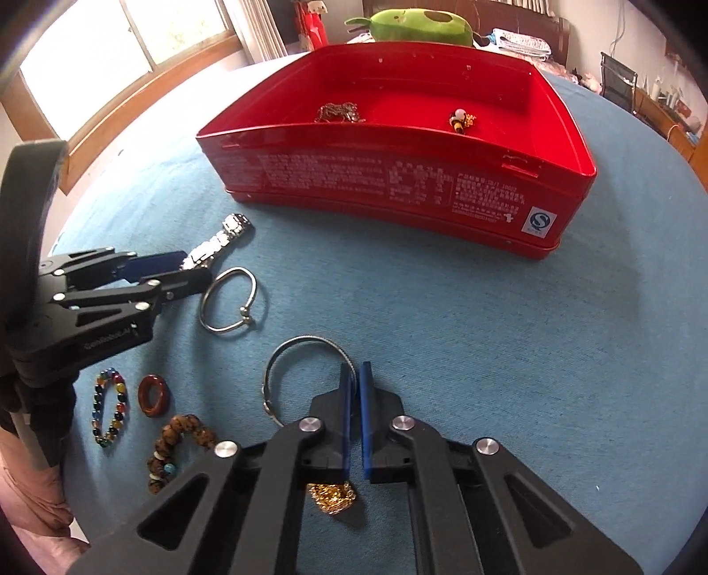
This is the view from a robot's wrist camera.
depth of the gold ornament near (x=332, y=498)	0.10 m.
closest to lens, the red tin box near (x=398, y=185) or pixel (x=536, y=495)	Pixel (x=536, y=495).
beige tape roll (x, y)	Not in this picture.
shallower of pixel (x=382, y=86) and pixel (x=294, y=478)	Pixel (x=294, y=478).
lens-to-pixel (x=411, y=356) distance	0.13 m.
